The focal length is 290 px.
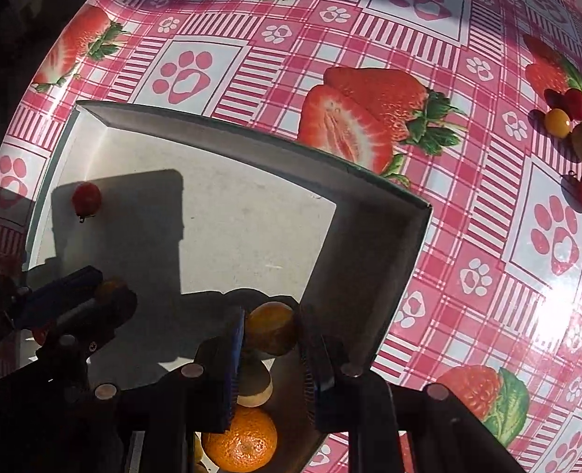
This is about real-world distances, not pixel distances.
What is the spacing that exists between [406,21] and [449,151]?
0.10 meters

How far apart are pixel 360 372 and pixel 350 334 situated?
0.05m

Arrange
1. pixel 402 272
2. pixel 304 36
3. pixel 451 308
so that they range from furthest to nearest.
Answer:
pixel 304 36, pixel 451 308, pixel 402 272

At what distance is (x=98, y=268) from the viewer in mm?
158

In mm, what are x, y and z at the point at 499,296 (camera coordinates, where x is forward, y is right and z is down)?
(120, 111, 30)

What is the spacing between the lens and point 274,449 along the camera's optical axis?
0.11 metres

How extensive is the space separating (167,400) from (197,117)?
11.5cm

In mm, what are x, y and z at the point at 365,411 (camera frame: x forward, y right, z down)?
(63, 20, 45)

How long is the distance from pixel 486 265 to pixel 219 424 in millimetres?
139

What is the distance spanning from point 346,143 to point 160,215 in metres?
0.11

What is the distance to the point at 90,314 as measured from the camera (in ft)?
0.34

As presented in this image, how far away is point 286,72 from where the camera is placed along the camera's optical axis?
15.0 cm

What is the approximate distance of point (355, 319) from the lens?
0.13 m

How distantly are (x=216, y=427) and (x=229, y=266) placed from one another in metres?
0.09

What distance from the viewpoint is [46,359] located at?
72mm

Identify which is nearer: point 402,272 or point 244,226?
point 402,272

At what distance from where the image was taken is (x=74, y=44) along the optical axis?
146 mm

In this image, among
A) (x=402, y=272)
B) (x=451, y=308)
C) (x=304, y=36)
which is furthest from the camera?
(x=304, y=36)

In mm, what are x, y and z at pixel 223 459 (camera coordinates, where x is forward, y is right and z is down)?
(101, -29, 104)

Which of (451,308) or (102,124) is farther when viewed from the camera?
(102,124)

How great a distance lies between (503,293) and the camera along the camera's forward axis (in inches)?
4.71

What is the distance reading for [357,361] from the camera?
4.13 inches

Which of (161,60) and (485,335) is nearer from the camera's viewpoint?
(485,335)
